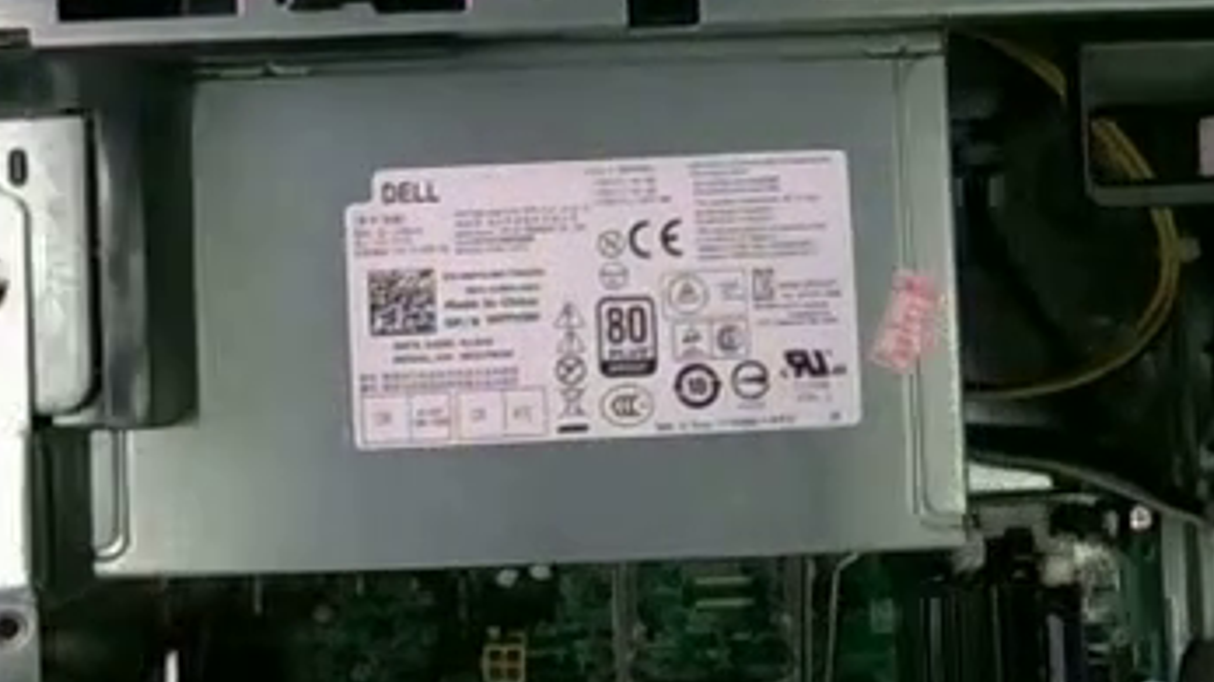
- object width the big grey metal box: 7.8 centimeters.
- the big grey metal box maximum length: 11.7 centimeters.
